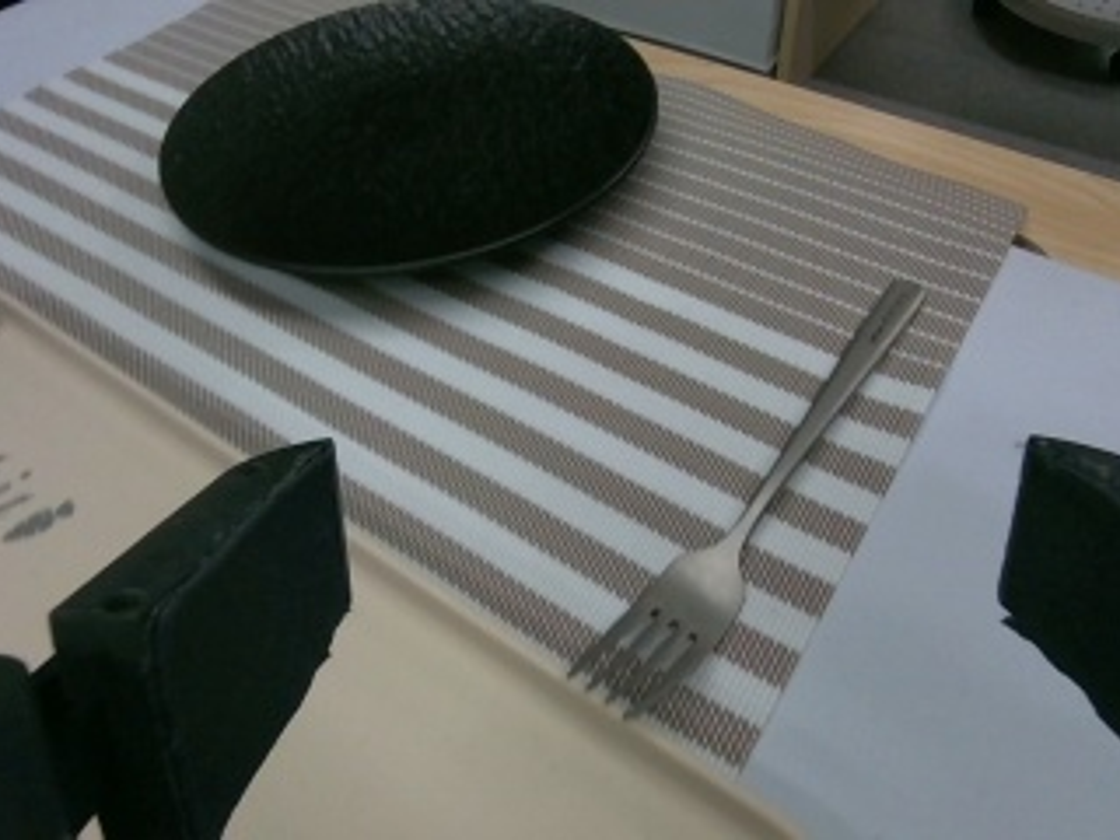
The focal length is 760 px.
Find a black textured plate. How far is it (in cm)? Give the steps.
Position in the image: (421, 127)
Opposite edges: (164, 194), (650, 72)
Apparent size = sqrt((650 - 164)^2 + (194 - 72)^2) = 501 px
True size: about 20.2 cm
Distance = focal length * true size / apparent size = 760 * 20.2 / 501 = 30.6 cm
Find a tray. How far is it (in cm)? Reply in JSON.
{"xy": [446, 743], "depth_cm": 18.4}
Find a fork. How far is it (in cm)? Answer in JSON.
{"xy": [673, 624], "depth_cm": 20.3}
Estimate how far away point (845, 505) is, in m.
0.224
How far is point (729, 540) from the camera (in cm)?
21.6
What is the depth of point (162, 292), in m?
0.288
